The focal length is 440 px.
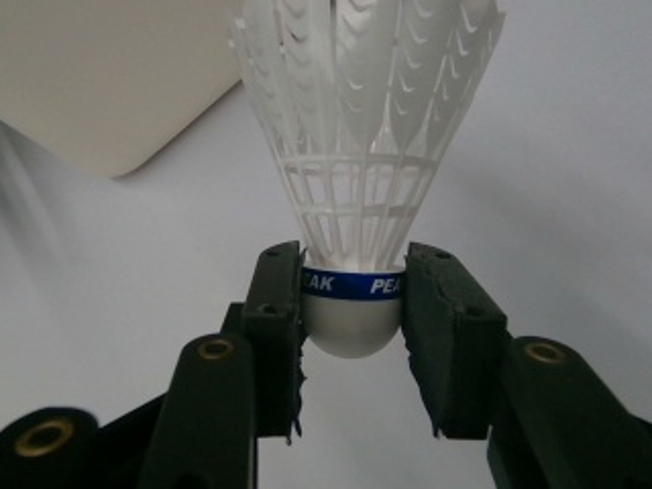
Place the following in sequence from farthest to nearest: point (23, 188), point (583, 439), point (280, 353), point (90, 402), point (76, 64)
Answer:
point (23, 188) > point (90, 402) > point (76, 64) > point (280, 353) > point (583, 439)

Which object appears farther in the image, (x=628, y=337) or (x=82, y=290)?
(x=82, y=290)

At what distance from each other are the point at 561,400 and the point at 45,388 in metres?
0.281

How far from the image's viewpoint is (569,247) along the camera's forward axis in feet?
0.656

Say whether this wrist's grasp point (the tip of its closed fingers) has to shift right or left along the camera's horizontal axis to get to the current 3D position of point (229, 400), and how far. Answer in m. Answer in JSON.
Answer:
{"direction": "left", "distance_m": 0.017}

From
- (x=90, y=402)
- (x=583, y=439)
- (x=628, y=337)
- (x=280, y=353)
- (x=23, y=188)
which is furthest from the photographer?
(x=23, y=188)

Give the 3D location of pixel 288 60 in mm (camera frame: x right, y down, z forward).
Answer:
(-6, -29, 68)

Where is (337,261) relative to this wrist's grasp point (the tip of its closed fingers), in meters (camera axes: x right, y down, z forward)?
(-0.002, -0.003, -0.032)

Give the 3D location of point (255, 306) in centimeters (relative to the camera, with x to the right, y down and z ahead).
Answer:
(-1.2, 1.0, 7.4)

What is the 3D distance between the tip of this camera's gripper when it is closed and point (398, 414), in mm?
111

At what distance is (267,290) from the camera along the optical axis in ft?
0.262

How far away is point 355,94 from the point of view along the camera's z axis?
68 millimetres

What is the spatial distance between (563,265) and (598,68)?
0.108 meters

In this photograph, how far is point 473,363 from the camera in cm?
7.0

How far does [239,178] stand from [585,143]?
18.2cm

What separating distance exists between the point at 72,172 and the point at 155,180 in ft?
0.244

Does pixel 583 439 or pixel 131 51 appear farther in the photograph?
pixel 131 51

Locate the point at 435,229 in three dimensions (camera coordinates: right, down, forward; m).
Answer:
(0.053, -0.008, 0.220)

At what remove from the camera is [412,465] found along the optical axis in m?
0.187

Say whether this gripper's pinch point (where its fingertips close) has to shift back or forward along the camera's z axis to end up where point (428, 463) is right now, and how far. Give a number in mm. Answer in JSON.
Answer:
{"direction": "forward", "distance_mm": 73}

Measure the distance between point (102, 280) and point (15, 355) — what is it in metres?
0.072

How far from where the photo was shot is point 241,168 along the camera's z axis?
266 mm

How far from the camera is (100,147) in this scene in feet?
0.816

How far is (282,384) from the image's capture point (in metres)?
0.072

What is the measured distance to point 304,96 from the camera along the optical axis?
0.070 m

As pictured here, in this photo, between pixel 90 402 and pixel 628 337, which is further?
pixel 90 402

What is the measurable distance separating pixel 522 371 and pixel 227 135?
248 millimetres
